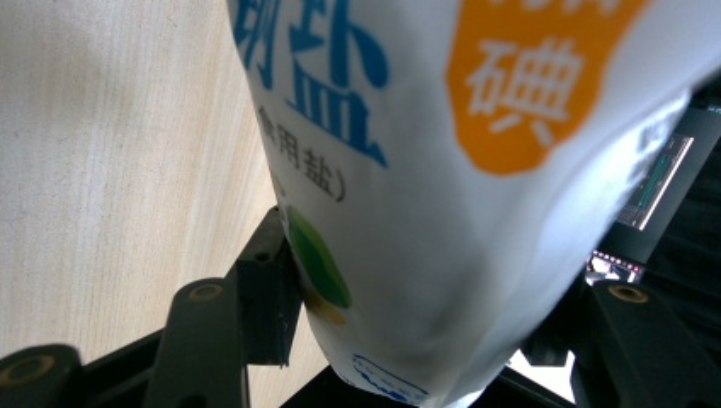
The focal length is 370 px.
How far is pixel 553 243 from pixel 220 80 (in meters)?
0.174

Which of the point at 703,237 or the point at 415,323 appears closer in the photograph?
the point at 415,323

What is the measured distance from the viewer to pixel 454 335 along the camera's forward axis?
6.6cm

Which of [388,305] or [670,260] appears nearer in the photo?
[388,305]

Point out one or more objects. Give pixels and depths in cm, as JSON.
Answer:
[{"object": "salt bag", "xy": [442, 196], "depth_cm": 4.8}]

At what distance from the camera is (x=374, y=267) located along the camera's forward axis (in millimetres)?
60

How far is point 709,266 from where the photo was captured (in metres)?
2.285

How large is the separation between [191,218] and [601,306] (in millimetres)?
189

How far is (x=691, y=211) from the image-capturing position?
7.328ft

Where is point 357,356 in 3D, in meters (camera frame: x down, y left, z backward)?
(0.034, 0.000, -0.081)

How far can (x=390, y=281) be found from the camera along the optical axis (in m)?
0.061

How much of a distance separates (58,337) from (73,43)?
124mm

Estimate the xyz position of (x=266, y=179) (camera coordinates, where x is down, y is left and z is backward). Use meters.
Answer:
(-0.015, 0.060, -0.237)

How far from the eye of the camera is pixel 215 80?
0.179 m

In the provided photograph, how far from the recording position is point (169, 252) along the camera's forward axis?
0.195 meters

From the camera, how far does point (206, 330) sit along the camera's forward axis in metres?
0.059

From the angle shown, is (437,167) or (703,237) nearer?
(437,167)

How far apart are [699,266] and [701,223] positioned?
283 millimetres
